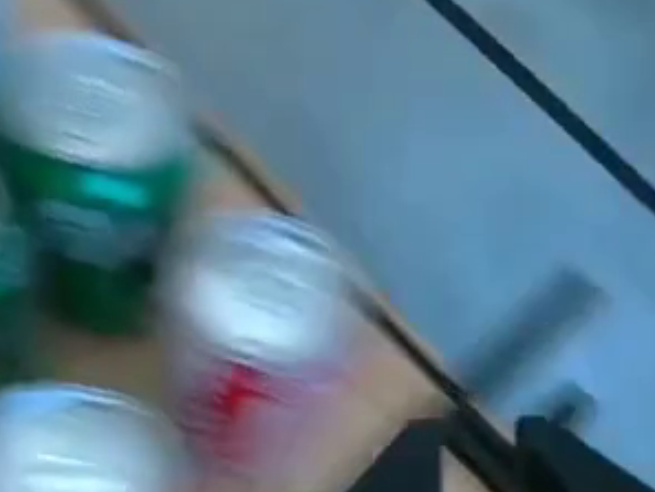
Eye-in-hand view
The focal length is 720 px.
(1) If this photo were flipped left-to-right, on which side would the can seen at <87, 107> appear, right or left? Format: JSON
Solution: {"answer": "right"}
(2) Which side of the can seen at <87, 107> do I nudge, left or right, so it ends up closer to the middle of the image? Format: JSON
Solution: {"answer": "left"}
